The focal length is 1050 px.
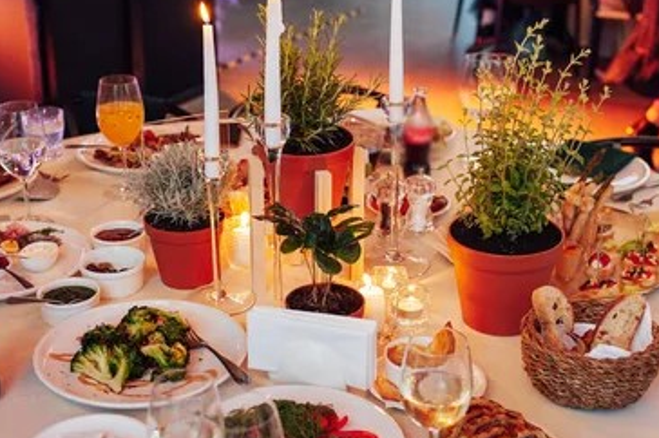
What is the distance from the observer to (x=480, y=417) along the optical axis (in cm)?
135

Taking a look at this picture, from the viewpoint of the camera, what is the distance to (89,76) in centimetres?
461

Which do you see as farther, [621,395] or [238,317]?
[238,317]

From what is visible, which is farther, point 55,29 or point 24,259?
point 55,29

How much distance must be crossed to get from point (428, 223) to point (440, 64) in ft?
14.8

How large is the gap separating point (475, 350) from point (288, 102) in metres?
0.57

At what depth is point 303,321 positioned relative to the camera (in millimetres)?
1475

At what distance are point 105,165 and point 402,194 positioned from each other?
77cm

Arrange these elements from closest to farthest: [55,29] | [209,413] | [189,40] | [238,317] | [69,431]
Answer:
[209,413] < [69,431] < [238,317] < [55,29] < [189,40]

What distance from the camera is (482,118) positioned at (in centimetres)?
156

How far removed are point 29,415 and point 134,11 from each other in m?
3.56

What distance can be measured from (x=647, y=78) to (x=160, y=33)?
7.50 feet

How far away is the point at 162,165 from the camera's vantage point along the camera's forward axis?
1.74 meters

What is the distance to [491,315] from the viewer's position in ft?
5.39

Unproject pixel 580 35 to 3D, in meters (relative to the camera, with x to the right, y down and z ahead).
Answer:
(1.49, -1.09, 6.22)

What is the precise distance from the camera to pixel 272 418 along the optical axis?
3.63ft

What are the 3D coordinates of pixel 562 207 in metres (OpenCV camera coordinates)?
(0.39, -0.02, 1.75)

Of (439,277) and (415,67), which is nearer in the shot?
(439,277)

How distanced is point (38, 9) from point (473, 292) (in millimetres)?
3088

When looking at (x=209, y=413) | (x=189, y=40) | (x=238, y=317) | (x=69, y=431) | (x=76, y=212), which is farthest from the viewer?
(x=189, y=40)

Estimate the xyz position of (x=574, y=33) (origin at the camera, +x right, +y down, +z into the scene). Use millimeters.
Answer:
(1473, -1114, 6282)

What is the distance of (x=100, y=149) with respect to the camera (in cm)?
243

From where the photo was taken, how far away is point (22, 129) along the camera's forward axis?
6.72 ft
